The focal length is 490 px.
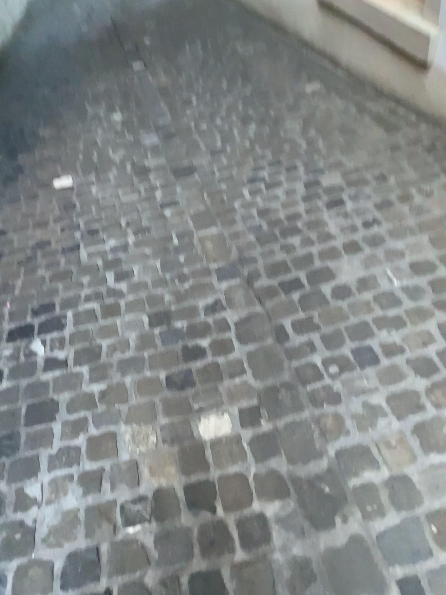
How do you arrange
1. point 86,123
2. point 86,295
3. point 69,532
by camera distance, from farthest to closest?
1. point 86,123
2. point 86,295
3. point 69,532

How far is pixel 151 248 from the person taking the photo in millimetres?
2160

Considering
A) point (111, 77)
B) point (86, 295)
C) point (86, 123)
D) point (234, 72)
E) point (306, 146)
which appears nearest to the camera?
point (86, 295)

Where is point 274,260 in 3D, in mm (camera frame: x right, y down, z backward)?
(207, -123, -1957)

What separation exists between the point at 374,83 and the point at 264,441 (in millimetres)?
2407

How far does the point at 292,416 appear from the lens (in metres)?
1.41

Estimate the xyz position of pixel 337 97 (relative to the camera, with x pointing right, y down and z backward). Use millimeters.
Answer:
(698, -1175, -2996)

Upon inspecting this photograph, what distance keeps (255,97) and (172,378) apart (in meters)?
2.34

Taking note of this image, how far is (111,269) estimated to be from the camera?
6.81 ft

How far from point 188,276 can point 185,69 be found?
9.02 feet

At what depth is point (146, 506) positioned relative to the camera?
1267 millimetres

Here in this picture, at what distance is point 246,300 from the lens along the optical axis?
71.3 inches

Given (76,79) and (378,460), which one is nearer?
(378,460)

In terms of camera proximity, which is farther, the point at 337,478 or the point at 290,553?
the point at 337,478

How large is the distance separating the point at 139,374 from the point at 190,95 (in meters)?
2.60

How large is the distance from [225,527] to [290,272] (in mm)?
978

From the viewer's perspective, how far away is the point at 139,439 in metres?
1.42

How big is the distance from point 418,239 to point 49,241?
1.63 metres

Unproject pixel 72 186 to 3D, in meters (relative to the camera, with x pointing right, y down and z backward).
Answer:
(-0.84, -0.59, -2.77)

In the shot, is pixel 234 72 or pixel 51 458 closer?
pixel 51 458

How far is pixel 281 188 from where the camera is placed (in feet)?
7.68

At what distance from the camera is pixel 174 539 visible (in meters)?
1.19

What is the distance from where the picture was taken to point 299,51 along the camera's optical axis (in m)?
3.82
